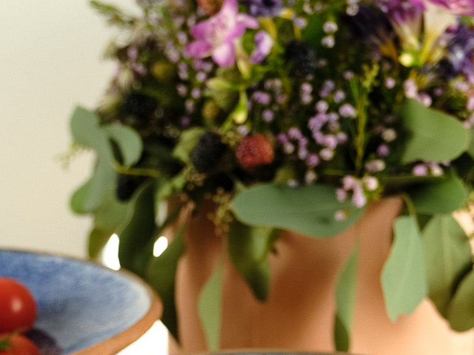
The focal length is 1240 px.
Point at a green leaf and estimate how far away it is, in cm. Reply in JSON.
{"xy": [295, 208], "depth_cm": 63.7}
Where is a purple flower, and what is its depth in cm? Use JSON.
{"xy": [220, 33], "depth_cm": 63.1}
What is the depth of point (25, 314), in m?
0.666
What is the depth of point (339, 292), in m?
0.650
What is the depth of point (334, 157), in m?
0.654
